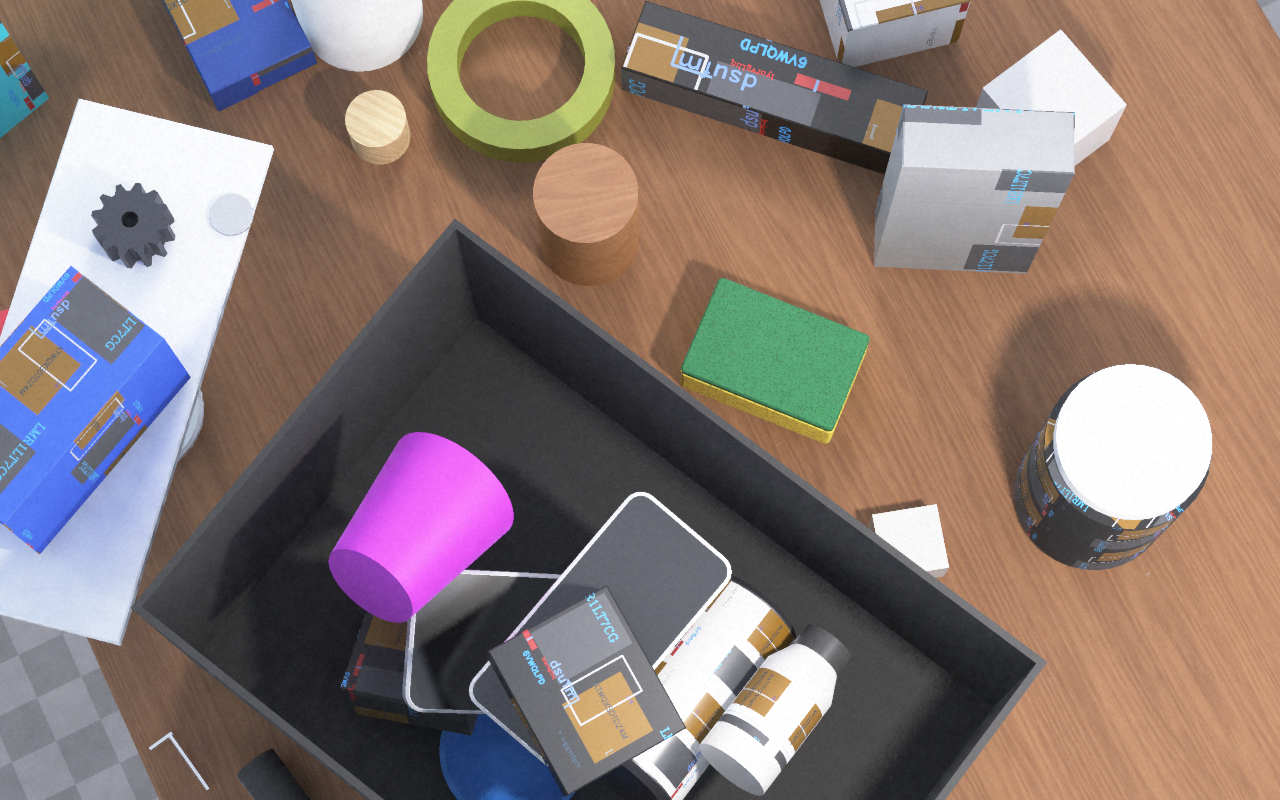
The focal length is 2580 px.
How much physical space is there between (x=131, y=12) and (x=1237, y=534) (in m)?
0.72

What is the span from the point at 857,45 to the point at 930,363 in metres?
0.19

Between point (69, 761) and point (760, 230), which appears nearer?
point (760, 230)

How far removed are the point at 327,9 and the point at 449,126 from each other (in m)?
0.11

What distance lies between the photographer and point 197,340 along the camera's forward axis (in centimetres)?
139.2

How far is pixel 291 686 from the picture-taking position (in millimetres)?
1454

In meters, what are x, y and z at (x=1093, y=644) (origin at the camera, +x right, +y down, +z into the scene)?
(0.257, 0.138, 1.460)

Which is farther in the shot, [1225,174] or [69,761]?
[69,761]

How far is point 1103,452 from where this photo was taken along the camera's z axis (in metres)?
1.34

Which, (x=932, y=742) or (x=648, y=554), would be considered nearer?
(x=648, y=554)

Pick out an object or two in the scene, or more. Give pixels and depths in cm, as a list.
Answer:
- box [972, 187]: 137.0 cm
- hex key [183, 755]: 144.4 cm

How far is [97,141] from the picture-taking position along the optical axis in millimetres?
1420

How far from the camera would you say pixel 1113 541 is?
138.4cm

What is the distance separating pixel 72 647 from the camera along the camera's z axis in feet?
7.46

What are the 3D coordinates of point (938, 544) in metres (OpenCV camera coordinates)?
(0.167, 0.081, 1.446)

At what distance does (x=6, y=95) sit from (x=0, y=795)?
92.5 cm

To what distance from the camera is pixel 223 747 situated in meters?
1.45

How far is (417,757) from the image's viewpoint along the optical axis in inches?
56.83
